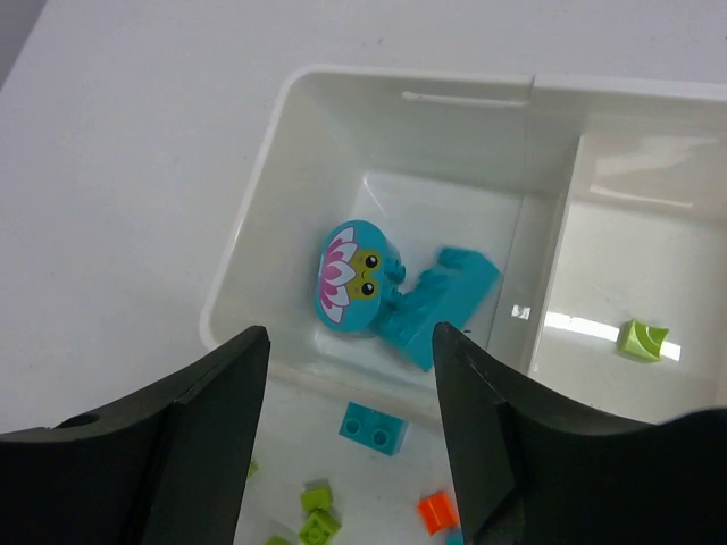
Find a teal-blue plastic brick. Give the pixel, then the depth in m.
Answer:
[437, 298], 0.236 m

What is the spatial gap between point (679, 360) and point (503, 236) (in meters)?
0.106

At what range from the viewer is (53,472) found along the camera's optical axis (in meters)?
0.049

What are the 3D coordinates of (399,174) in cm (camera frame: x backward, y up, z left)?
(-28.5, 6.4, -2.1)

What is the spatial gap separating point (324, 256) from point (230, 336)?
0.072 metres

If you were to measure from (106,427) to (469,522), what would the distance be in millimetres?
77

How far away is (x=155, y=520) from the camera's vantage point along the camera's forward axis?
0.231ft

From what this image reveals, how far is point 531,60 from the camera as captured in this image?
281 millimetres

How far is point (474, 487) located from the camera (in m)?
0.095

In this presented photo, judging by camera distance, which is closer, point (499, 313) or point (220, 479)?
point (220, 479)

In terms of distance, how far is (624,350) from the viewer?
22.1cm

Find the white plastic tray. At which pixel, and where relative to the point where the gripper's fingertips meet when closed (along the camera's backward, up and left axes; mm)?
(244, 278), offset (-63, 18, 52)

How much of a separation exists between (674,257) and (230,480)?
23.3 cm

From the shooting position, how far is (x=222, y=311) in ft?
0.667

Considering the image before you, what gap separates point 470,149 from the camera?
23.4cm

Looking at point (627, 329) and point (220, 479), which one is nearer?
point (220, 479)

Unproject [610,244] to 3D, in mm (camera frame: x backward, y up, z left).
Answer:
(-238, 17, -131)

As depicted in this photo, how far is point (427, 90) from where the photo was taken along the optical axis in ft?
0.657

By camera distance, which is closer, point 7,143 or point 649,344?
point 649,344
